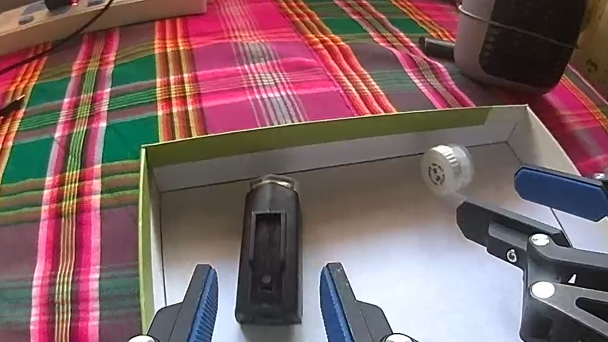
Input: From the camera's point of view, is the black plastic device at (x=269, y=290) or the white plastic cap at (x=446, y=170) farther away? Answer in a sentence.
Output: Out of the white plastic cap at (x=446, y=170) and the black plastic device at (x=269, y=290), the one further from the camera is the white plastic cap.
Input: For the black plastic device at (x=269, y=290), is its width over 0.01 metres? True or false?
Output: true
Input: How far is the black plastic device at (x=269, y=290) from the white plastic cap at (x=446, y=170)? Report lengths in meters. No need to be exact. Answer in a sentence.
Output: Taking depth into account, the black plastic device at (x=269, y=290) and the white plastic cap at (x=446, y=170) are 0.11 metres apart.
